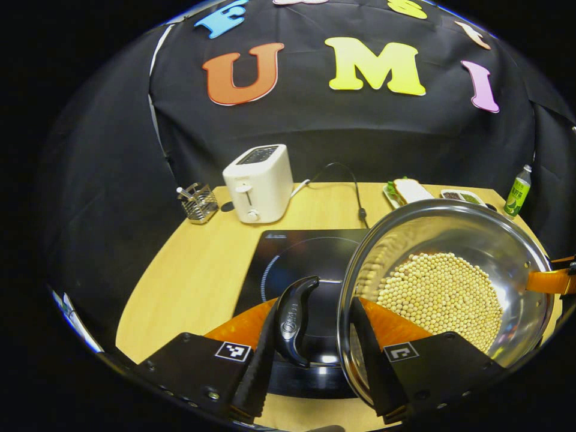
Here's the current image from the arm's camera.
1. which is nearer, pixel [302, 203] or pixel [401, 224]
Pixel [401, 224]
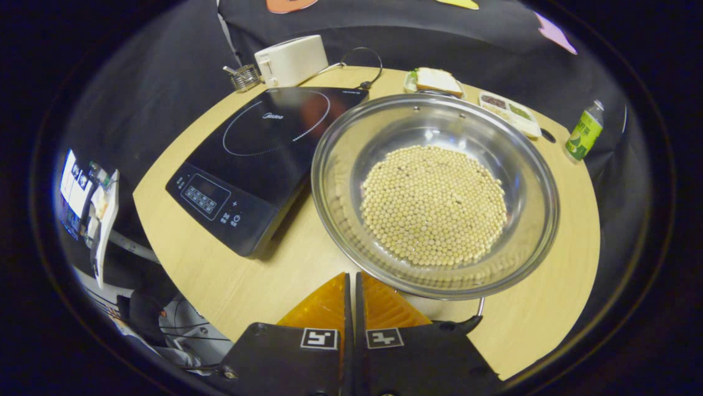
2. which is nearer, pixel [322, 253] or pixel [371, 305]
Pixel [371, 305]
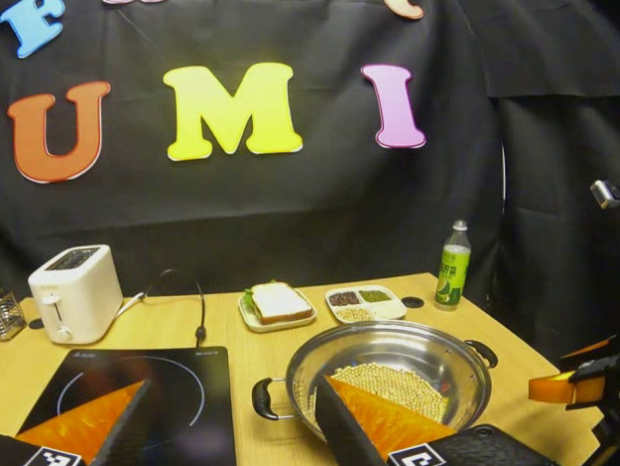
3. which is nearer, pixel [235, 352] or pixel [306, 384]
Pixel [306, 384]
